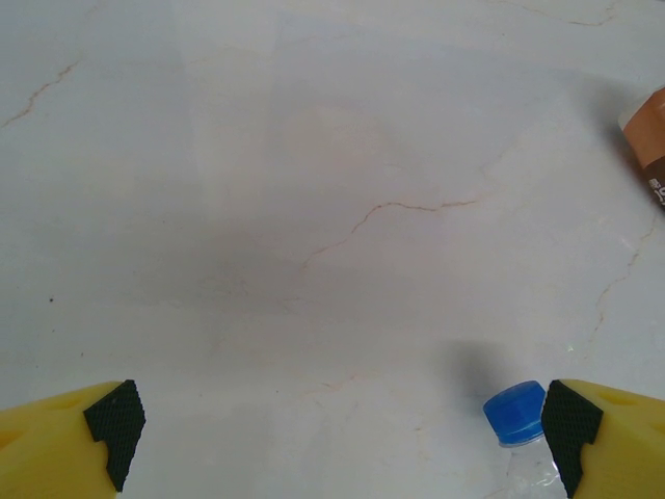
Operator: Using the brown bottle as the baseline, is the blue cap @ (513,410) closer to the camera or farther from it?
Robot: closer
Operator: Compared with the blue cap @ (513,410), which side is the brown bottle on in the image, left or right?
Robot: right
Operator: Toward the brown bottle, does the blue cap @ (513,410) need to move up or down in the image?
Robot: up
